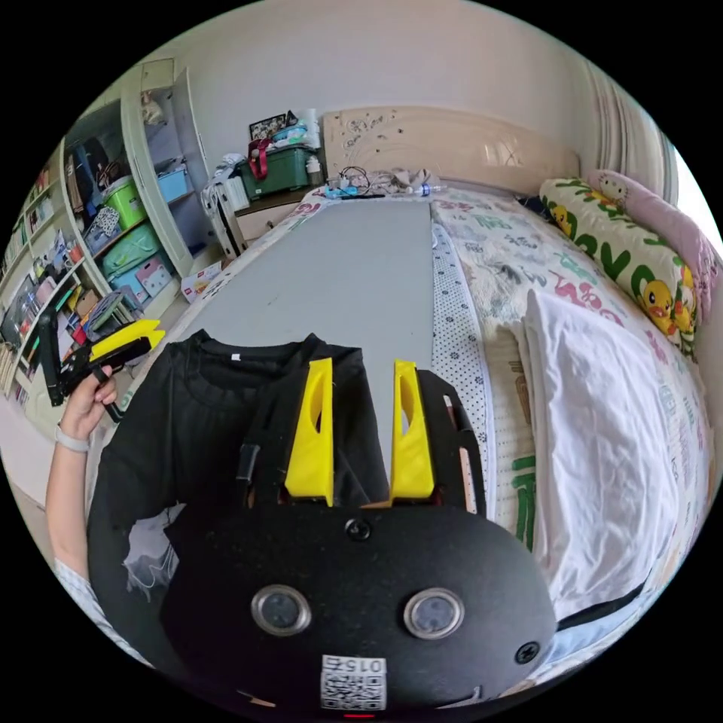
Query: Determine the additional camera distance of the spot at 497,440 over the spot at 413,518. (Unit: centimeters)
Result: roughly 15.2 cm
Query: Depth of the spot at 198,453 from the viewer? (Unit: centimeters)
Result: roughly 20.0 cm
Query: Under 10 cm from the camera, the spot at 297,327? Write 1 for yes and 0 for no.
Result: 0
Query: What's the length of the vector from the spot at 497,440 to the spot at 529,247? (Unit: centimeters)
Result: roughly 69.6 cm
